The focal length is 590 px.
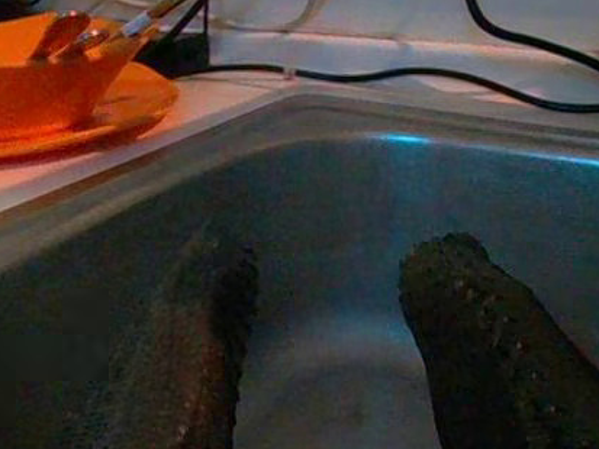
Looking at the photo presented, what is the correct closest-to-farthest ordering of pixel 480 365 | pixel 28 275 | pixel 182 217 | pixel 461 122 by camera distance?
pixel 480 365, pixel 28 275, pixel 182 217, pixel 461 122

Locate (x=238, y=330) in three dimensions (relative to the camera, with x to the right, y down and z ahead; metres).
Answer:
(-0.009, 0.015, 0.083)

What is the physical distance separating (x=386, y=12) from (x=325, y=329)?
246 mm

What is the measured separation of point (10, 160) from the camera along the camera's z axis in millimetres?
346

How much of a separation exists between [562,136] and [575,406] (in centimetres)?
32.2

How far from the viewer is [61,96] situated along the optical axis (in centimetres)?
34.7

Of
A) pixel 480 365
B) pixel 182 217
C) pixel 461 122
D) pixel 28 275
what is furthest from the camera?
pixel 461 122

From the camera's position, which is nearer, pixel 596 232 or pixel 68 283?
pixel 68 283

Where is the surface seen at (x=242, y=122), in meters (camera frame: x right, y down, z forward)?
(-0.040, -0.071, 0.401)

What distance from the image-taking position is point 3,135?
0.357 m

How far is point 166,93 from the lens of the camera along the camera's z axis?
0.414 metres

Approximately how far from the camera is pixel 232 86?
49.0 centimetres

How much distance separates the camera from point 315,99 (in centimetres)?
43.8

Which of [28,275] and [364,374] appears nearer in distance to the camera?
[28,275]

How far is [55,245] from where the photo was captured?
0.262m

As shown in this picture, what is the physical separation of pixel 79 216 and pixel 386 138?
0.643 ft

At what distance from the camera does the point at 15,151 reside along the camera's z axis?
331mm

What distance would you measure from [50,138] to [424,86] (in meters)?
0.270

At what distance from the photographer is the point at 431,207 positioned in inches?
14.80

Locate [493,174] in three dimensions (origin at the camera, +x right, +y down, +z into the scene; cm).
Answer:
(11.7, -3.0, 35.4)

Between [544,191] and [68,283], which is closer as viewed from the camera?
[68,283]

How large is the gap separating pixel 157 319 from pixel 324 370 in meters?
0.343

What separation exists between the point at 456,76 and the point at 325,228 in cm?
15.7
